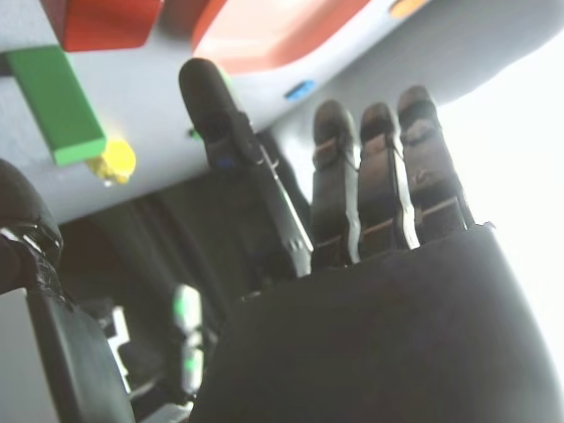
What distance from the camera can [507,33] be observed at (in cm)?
34.8

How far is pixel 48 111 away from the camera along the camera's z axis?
0.652 ft

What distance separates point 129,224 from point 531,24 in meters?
0.786

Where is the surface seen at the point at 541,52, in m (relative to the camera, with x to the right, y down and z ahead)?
(0.291, -0.180, 0.342)

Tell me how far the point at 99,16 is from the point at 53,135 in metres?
0.115

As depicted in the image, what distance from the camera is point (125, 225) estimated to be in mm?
771

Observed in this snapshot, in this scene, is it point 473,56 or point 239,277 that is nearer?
point 473,56

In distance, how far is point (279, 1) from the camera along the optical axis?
0.820ft

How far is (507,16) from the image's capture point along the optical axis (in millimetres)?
339

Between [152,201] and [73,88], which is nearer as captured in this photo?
[73,88]

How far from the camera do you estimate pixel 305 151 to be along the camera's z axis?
2.102 ft

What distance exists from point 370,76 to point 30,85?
1.360 ft

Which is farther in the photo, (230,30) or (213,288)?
(213,288)

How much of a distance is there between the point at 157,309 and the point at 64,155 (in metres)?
0.636

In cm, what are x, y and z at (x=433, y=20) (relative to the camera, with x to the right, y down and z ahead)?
(18.4, -23.3, 38.7)

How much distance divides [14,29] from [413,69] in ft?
1.377

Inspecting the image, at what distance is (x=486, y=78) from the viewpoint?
387 mm

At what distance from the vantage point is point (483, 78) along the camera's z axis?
38.9 centimetres

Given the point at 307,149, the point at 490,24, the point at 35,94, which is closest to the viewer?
the point at 35,94

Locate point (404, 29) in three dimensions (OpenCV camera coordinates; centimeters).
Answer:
(15.8, -23.5, 41.6)

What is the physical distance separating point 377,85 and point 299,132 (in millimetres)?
181

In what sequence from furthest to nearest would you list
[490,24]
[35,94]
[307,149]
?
[307,149], [490,24], [35,94]

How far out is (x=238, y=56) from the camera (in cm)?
28.5
